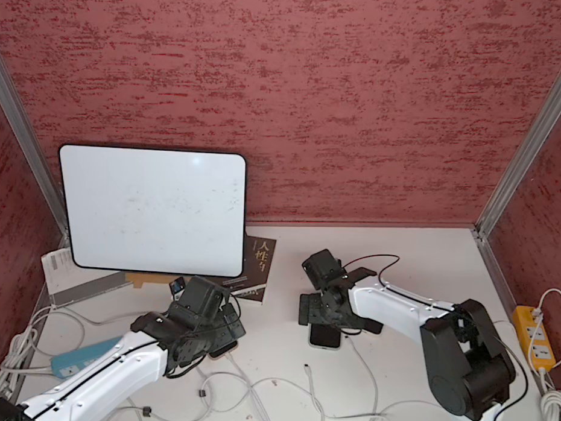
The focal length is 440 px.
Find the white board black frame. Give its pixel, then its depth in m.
(128, 208), 1.007 m
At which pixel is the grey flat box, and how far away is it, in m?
(69, 285), 1.091 m
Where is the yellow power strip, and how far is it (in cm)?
(534, 336), 95.7 cm
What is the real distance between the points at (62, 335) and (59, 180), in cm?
35.5
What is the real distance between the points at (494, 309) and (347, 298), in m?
0.553
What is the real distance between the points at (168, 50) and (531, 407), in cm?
104.3
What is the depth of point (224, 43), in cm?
88.0
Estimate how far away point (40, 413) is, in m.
0.450
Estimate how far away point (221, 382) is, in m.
0.930
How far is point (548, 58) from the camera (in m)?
0.911
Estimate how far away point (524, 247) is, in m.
1.102
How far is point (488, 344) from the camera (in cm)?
56.3
